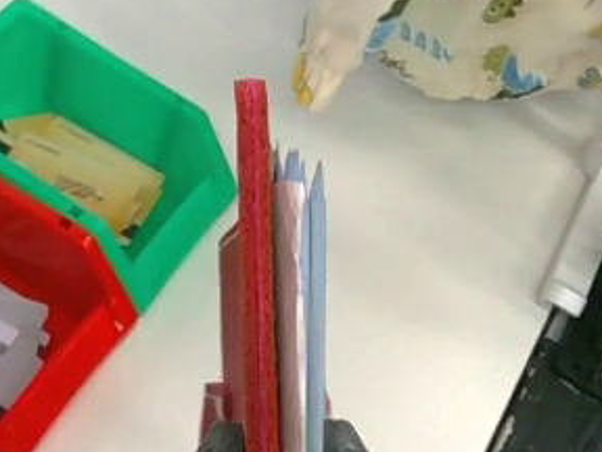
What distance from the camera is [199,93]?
688 mm

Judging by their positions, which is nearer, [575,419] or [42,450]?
[42,450]

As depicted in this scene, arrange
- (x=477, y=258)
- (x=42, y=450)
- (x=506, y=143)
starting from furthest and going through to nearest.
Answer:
1. (x=506, y=143)
2. (x=477, y=258)
3. (x=42, y=450)

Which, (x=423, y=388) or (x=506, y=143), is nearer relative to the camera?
(x=423, y=388)

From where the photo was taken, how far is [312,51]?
521mm

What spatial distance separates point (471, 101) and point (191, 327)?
33.8 cm

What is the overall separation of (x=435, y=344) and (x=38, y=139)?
302 millimetres

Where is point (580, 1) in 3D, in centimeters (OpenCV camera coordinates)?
(19.8, -15.8, 66.2)

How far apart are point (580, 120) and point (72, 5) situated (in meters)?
0.436

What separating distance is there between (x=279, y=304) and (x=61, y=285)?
17.29 inches

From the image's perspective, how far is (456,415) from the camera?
597 millimetres

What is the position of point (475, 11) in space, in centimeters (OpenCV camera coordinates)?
(11.6, -14.1, 61.9)

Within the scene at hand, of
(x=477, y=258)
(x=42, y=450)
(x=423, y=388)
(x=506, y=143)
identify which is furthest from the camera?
(x=506, y=143)

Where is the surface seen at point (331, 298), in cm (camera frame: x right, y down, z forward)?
(2.2, 5.2, 64.3)

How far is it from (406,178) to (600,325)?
0.598 feet

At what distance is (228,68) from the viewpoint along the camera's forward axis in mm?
712

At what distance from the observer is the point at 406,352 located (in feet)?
2.010

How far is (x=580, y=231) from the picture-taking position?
0.717 metres

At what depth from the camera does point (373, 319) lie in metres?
0.621

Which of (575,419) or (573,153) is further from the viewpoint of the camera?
(573,153)

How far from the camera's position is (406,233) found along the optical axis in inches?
26.47

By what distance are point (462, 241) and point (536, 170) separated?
0.372 ft

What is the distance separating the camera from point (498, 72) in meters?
0.709
